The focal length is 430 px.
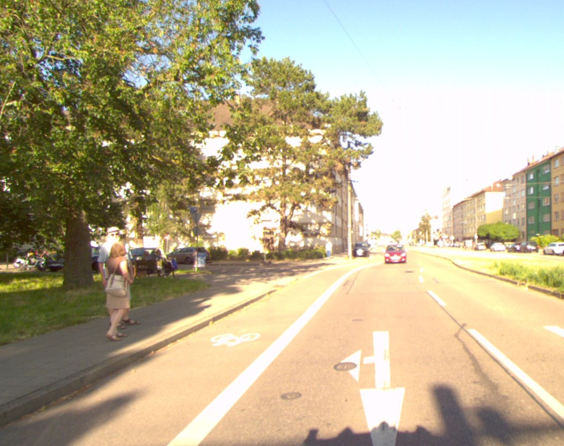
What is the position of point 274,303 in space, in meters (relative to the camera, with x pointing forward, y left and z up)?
(12.58, 0.10, -2.33)

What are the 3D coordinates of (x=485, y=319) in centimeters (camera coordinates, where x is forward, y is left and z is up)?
(810, -422, -198)

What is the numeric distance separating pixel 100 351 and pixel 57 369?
89 cm

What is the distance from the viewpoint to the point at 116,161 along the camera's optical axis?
11.9 meters

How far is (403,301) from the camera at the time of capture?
1123cm

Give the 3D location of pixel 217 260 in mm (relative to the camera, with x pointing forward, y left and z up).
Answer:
(41996, 5356, -3586)

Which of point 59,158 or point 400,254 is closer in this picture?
point 59,158

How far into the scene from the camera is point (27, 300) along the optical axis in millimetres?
13539

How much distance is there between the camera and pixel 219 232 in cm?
5570

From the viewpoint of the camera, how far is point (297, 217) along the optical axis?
174 feet

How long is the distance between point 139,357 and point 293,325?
124 inches

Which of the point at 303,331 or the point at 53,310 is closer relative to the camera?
the point at 303,331

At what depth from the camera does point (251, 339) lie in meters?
8.06

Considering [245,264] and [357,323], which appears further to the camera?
[245,264]

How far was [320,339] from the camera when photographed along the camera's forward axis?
747 centimetres

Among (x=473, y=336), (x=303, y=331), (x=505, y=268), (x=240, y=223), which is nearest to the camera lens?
(x=473, y=336)

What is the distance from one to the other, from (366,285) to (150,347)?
33.3 feet

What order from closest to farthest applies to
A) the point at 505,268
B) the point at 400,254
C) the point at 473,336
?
the point at 473,336 < the point at 505,268 < the point at 400,254

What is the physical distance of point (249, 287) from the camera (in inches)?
664

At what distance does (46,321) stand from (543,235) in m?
66.9

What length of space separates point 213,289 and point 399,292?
6.35 metres

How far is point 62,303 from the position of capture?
12.5 m

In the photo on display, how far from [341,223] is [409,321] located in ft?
183
